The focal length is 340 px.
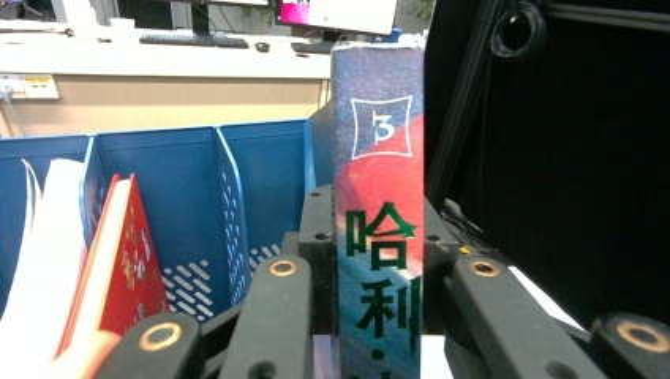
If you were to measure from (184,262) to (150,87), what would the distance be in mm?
1178

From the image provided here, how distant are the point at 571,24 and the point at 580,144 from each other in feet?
1.193

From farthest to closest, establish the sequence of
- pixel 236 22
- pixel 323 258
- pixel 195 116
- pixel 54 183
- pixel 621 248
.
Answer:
pixel 236 22 > pixel 195 116 > pixel 621 248 > pixel 54 183 > pixel 323 258

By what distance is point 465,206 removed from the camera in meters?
1.559

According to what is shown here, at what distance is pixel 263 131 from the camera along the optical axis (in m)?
0.288

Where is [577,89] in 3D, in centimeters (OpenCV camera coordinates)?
(74.4, -30.9, 104.1)

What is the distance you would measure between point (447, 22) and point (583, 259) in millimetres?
930

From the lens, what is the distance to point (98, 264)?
0.543 ft

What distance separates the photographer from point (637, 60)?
909 mm

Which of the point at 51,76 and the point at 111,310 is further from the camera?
the point at 51,76

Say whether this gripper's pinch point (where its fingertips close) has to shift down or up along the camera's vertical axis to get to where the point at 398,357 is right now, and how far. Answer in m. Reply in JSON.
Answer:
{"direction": "down", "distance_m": 0.030}

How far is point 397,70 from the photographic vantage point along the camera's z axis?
6.9cm

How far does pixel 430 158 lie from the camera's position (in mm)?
1541

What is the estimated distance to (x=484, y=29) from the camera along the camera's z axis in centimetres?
118.0

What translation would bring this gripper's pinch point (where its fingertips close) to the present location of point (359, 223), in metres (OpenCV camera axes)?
(-0.004, 0.000, -0.041)

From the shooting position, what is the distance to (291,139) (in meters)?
0.303

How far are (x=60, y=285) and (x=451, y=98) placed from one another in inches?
56.34

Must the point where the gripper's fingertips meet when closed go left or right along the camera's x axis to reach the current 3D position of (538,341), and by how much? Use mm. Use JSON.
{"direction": "right", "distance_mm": 22}

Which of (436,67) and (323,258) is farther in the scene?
(436,67)

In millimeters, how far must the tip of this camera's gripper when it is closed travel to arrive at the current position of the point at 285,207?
232

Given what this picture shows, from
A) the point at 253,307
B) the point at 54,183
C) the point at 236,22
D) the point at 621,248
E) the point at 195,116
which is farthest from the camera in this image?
the point at 236,22

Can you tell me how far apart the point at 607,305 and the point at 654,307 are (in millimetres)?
124

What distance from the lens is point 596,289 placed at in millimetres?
1078

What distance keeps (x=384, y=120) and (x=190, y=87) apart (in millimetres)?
1422

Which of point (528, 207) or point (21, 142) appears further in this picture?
point (528, 207)

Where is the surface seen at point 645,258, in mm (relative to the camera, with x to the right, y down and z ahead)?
(866, 190, 947)

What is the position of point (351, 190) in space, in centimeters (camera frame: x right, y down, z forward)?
(0.4, 0.0, 7.2)
